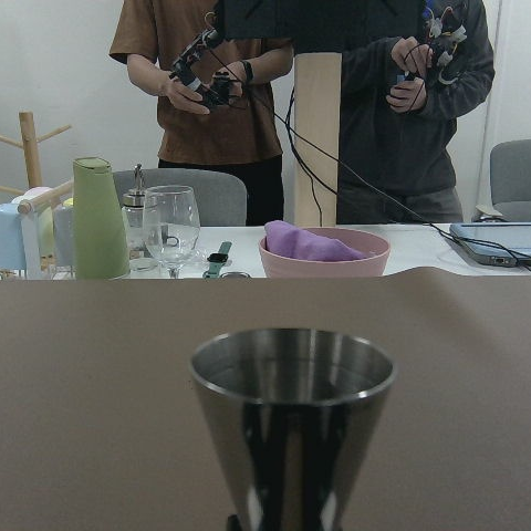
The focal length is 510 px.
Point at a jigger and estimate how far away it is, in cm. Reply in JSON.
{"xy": [293, 433], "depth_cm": 17.6}
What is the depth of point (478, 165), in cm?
245.9
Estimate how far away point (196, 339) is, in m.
0.456
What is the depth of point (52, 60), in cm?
228.8
